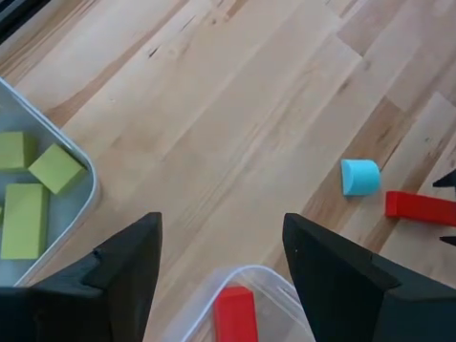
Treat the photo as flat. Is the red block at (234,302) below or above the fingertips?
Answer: The red block at (234,302) appears below the fingertips in the photo.
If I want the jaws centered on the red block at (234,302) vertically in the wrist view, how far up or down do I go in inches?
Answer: Jog 5.0 in down.
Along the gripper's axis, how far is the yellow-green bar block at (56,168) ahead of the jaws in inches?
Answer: Around 5.2 in to go.
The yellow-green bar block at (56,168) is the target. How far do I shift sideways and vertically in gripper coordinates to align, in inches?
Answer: Move the gripper 4.8 in left and 0.9 in down.
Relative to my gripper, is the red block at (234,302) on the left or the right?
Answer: Right!
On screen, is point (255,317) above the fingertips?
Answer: No.
